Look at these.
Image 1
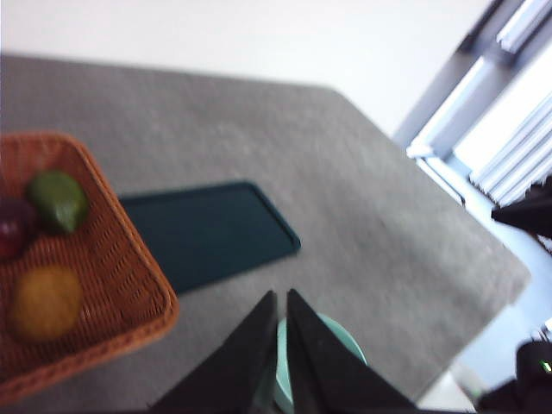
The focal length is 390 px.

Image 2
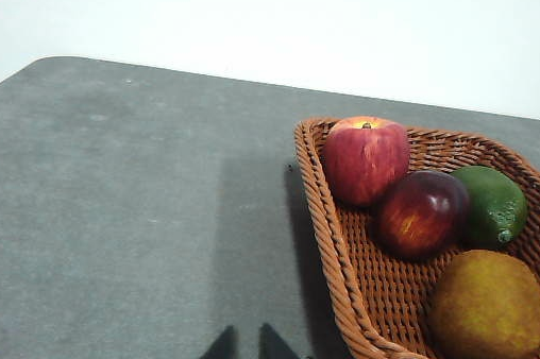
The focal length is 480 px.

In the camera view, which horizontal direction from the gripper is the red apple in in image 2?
Right

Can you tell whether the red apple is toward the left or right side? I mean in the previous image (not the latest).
Left

